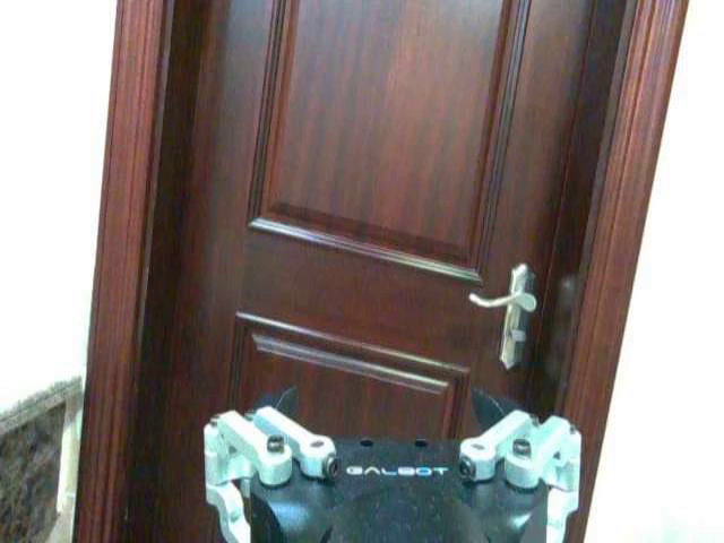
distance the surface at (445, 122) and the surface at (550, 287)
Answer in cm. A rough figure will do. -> Around 29 cm
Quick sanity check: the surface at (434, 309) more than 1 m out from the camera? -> No
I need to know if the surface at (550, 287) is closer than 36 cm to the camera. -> No
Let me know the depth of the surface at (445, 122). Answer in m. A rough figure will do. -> Around 0.67 m
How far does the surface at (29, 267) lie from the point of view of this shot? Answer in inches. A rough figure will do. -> Around 23 in
